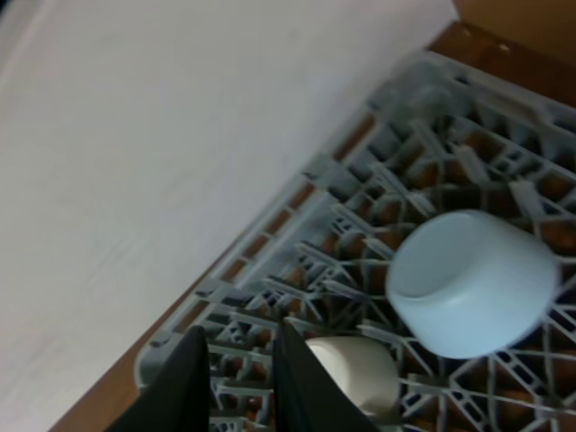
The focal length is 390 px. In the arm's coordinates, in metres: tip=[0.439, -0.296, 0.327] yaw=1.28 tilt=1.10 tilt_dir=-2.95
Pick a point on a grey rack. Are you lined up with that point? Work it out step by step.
Grey rack: pixel (357, 228)
Going straight down, the gripper lands at: (507, 400)
Error right in the image ≈ -0.098 m
Error up in the image ≈ 0.178 m
Image right, in the arm's axes = (cos(yaw), sin(yaw)) = (cos(1.28), sin(1.28)) = (0.287, 0.958)
Image up, in the arm's axes = (-sin(yaw), cos(yaw)) = (-0.958, 0.287)
Move = error right × image right + error up × image up = -0.098 × (0.287, 0.958) + 0.178 × (-0.958, 0.287) = (-0.199, -0.043) m
Target = tip + move = (0.439, -0.296) + (-0.199, -0.043) = (0.240, -0.339) m
Distance to move = √((-0.199)² + (-0.043)²) = 0.204 m
Lined up (within 0.02 m)? 0.204 ≥ 0.02, so no
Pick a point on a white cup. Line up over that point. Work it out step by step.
White cup: pixel (357, 375)
Going straight down, the gripper lands at: (507, 400)
Error right in the image ≈ -0.083 m
Error up in the image ≈ 0.018 m
Image right, in the arm's axes = (cos(yaw), sin(yaw)) = (cos(1.28), sin(1.28)) = (0.287, 0.958)
Image up, in the arm's axes = (-sin(yaw), cos(yaw)) = (-0.958, 0.287)
Move = error right × image right + error up × image up = -0.083 × (0.287, 0.958) + 0.018 × (-0.958, 0.287) = (-0.041, -0.074) m
Target = tip + move = (0.439, -0.296) + (-0.041, -0.074) = (0.398, -0.370) m
Distance to move = √((-0.041)² + (-0.074)²) = 0.085 m
Lined up to begin with (within 0.02 m)? 0.085 ≥ 0.02, so no
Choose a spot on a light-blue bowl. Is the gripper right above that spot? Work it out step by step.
Light-blue bowl: pixel (471, 282)
Going straight down, the gripper lands at: (507, 400)
Error right in the image ≈ 0.013 m, after correcting for the viewing angle (in raw pixels, the point is left of the landing spot)
Error up in the image ≈ 0.073 m
Image right, in the arm's axes = (cos(yaw), sin(yaw)) = (cos(1.28), sin(1.28)) = (0.287, 0.958)
Image up, in the arm's axes = (-sin(yaw), cos(yaw)) = (-0.958, 0.287)
Move = error right × image right + error up × image up = 0.013 × (0.287, 0.958) + 0.073 × (-0.958, 0.287) = (-0.066, 0.033) m
Target = tip + move = (0.439, -0.296) + (-0.066, 0.033) = (0.373, -0.263) m
Distance to move = √((-0.066)² + 0.033²) = 0.074 m
Lined up (within 0.02 m)? 0.074 ≥ 0.02, so no
